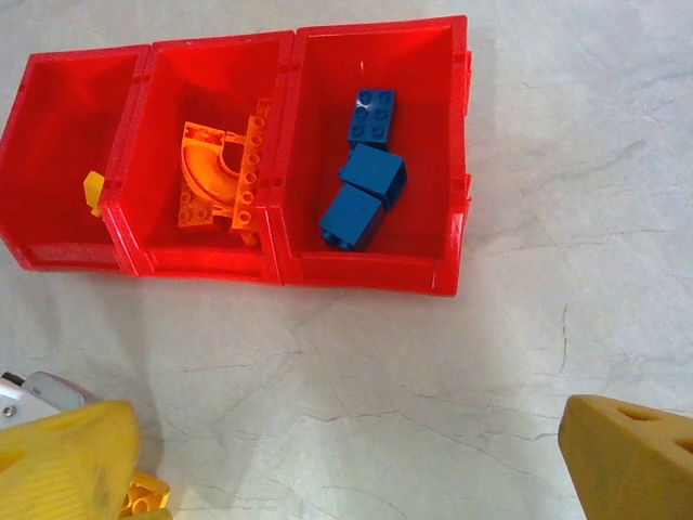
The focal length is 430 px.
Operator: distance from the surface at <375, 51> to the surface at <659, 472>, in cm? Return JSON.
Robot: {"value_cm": 29.9}
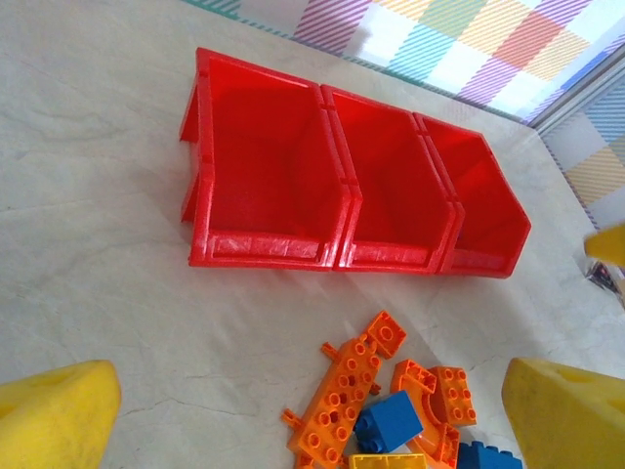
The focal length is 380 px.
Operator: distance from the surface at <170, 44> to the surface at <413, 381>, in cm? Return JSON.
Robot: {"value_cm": 42.9}
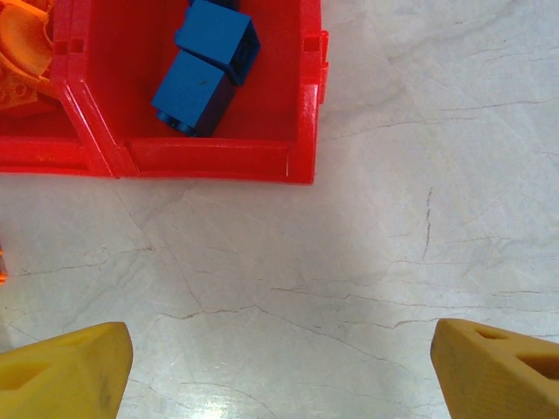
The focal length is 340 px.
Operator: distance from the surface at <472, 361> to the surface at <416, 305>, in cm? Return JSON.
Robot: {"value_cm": 14.9}
